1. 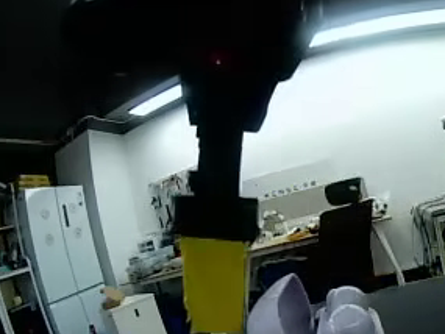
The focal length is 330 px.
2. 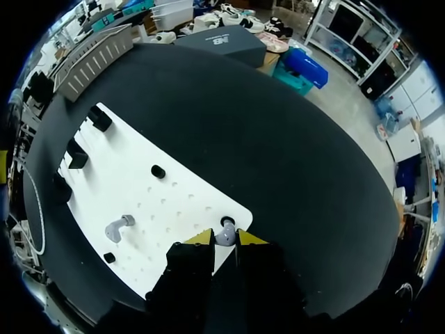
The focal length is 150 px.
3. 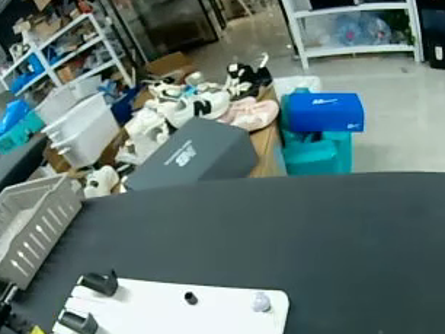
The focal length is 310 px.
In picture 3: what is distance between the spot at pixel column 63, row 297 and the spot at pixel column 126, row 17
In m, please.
3.50
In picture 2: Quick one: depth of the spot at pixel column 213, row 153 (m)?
0.15
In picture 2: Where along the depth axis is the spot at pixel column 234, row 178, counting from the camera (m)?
0.15
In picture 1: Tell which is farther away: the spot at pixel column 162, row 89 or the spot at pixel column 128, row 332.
spot at pixel column 162, row 89
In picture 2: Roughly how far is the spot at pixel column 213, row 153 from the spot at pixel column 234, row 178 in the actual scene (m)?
0.03
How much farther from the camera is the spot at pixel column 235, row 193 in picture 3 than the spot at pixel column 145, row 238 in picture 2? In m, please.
0.31
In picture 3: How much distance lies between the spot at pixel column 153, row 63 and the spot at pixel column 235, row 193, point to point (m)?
2.95
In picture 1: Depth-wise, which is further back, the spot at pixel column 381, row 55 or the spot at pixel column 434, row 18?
spot at pixel column 381, row 55
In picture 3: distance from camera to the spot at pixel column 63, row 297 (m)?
0.38
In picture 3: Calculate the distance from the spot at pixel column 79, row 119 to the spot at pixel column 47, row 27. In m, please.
2.48
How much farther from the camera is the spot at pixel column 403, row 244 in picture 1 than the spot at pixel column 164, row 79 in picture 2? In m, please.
2.41
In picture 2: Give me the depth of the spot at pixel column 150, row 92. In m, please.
0.17
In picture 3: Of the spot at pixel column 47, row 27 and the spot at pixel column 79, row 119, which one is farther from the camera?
spot at pixel column 47, row 27
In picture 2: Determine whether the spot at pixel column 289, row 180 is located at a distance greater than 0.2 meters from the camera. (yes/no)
no
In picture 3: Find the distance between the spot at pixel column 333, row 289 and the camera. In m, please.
0.26
